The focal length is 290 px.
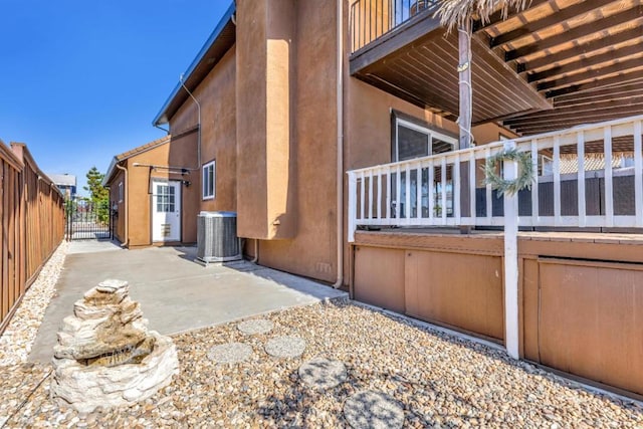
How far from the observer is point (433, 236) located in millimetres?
3379

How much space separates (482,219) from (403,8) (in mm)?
5245

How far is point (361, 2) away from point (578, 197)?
4851 millimetres

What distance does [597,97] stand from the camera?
19.9 feet

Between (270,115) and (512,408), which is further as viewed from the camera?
(270,115)

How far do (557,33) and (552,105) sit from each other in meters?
2.87

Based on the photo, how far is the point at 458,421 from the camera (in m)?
1.82

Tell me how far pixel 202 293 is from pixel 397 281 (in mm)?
2963

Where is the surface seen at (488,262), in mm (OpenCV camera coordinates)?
(1723, 497, 2975)

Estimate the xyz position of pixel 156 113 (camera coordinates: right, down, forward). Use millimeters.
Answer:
(-8815, -5412, 15406)

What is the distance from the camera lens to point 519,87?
213 inches

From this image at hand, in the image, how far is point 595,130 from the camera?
2461 millimetres

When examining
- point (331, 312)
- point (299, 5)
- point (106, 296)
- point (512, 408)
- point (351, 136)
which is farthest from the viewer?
point (299, 5)

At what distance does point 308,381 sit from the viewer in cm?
226

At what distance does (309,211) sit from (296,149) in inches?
52.3

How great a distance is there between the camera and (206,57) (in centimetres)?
909

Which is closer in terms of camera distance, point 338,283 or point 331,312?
point 331,312

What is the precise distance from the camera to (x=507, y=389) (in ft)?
7.12

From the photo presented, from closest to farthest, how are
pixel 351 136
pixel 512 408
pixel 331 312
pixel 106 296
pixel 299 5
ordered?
pixel 512 408, pixel 106 296, pixel 331 312, pixel 351 136, pixel 299 5

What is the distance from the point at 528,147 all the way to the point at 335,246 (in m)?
3.09

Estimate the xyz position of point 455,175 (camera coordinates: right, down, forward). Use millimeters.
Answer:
(1513, -442, 3258)

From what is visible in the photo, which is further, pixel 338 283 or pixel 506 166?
pixel 338 283

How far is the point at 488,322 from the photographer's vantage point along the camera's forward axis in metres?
2.95
